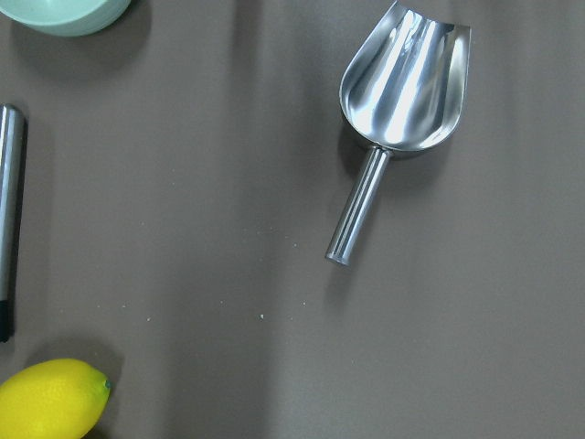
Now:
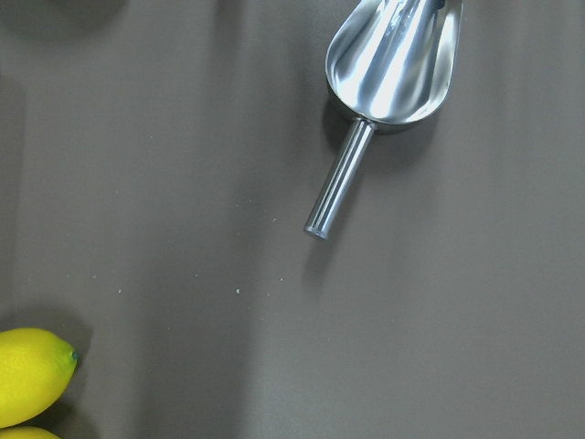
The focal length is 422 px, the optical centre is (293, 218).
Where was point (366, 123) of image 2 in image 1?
[381, 151]
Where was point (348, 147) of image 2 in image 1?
[365, 175]
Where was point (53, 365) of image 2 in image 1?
[88, 395]
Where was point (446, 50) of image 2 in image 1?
[457, 75]
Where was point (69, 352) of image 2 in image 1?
[102, 381]
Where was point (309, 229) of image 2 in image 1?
[330, 256]
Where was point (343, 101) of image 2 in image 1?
[358, 131]
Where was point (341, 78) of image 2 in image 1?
[355, 107]
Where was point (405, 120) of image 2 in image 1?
[419, 145]
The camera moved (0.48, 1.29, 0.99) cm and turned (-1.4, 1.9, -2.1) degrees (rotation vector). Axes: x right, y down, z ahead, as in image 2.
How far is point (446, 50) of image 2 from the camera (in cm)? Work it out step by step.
In image 1: (457, 75)
Lens distortion: small
Corrected for the turn = (457, 75) rotated by (1.4, -1.9, 2.1) degrees = (448, 71)
Disparity in y = 71 - 50 = 21 px
Pixels from centre = 71 - 218 = -147 px
Depth = (focal length * move down - pixels from centre * move ahead) / disparity = (422 * 1.29 - (-147) * 0.99) / 21 = (544.38 - (-145.53)) / 21 = 689.91 / 21 = 32.9 cm
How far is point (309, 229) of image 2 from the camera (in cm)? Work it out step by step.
In image 1: (330, 256)
Lens distortion: small
Corrected for the turn = (330, 256) rotated by (1.4, -1.9, 2.1) degrees = (315, 247)
Disparity in y = 247 - 229 = 18 px
Pixels from centre = 247 - 218 = 29 px
Depth = (focal length * move down - pixels from centre * move ahead) / disparity = (422 * 1.29 - 29 * 0.99) / 18 = (544.38 - 28.71) / 18 = 515.67 / 18 = 28.6 cm
